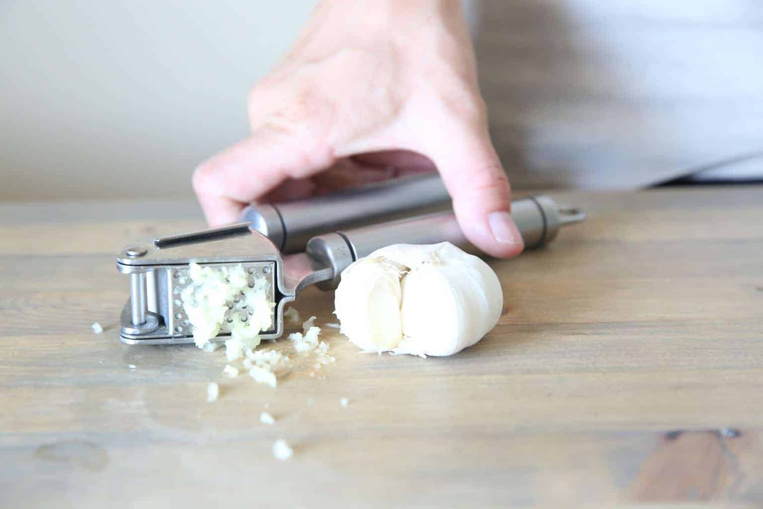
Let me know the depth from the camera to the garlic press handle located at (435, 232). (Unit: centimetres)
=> Somewhere near 42 centimetres.
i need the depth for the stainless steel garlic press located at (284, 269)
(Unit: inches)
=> The camera is 15 inches from the stainless steel garlic press located at (284, 269).
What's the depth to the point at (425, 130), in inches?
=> I'd estimate 18 inches.
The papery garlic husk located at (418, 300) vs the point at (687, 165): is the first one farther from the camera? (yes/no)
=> no
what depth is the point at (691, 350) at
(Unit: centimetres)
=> It's about 38 centimetres away.
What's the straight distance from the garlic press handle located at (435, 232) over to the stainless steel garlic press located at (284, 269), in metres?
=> Around 0.07 metres.
